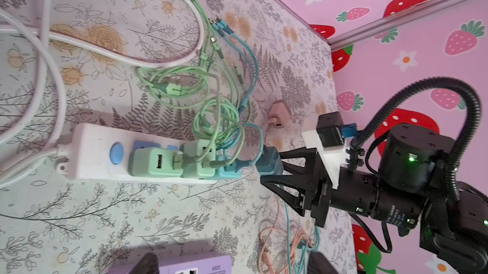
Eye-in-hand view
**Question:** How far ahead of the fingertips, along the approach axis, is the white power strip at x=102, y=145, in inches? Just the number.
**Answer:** 5.8

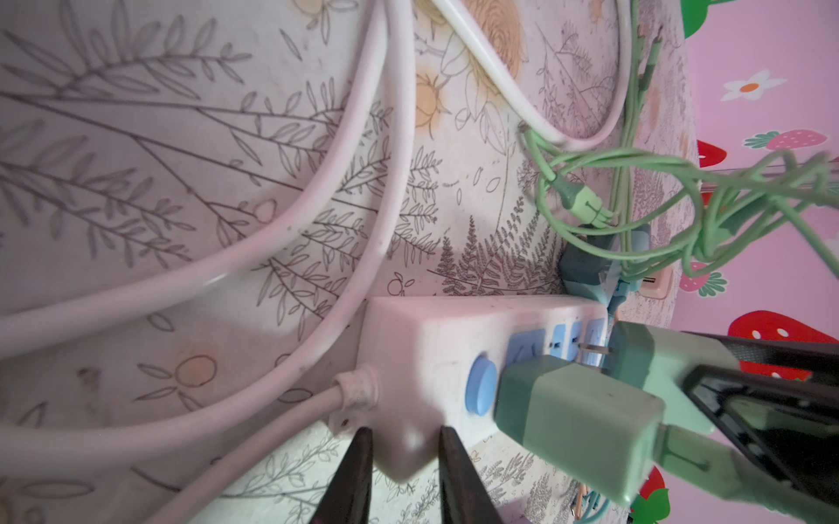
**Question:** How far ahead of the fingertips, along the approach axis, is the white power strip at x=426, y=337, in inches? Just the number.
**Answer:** 0.2

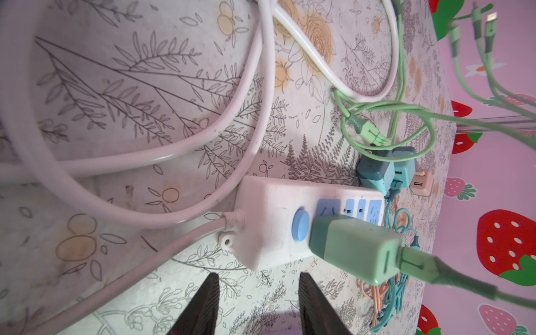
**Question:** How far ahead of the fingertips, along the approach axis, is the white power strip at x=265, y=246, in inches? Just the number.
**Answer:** 0.6

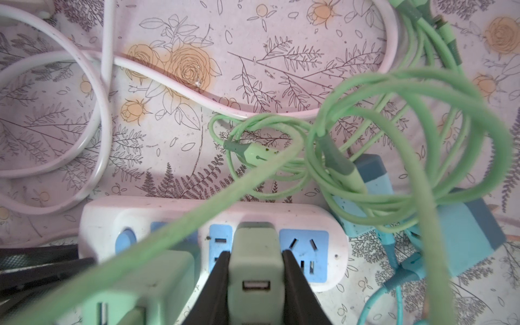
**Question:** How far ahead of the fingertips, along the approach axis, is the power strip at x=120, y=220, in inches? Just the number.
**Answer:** 1.3

